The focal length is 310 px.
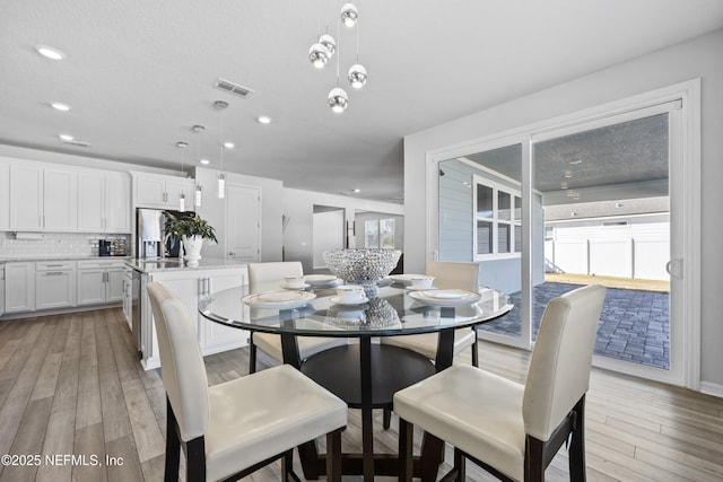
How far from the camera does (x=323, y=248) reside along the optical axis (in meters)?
9.86

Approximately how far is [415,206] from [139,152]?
4.35 m

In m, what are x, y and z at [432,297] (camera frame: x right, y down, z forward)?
(0.33, 0.27, 1.44)

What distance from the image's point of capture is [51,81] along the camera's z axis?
2.65 meters

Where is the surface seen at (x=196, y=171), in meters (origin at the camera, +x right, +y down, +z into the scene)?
(-3.06, -1.29, 5.65)

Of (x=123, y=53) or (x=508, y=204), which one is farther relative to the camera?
(x=508, y=204)

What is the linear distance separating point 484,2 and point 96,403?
3.57 meters

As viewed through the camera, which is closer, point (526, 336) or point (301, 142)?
point (526, 336)

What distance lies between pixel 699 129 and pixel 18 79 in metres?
5.38

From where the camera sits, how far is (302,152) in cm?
489

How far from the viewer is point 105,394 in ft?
7.17

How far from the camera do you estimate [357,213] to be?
36.5ft

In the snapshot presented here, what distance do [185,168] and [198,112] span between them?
9.68ft

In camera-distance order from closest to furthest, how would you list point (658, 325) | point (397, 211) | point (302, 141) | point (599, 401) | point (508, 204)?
point (599, 401) < point (658, 325) < point (508, 204) < point (302, 141) < point (397, 211)

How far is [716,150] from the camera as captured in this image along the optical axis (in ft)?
6.95

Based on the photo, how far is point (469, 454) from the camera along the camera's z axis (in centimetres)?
95

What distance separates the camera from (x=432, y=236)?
378 cm

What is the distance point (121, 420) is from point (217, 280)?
1345 mm

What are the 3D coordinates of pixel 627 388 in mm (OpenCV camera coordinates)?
(1954, 1087, 2244)

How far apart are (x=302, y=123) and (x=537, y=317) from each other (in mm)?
3384

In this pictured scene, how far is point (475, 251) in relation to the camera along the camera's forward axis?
12.7ft

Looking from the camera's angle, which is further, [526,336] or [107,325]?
[107,325]

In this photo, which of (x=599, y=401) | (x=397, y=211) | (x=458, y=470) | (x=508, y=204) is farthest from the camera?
(x=397, y=211)
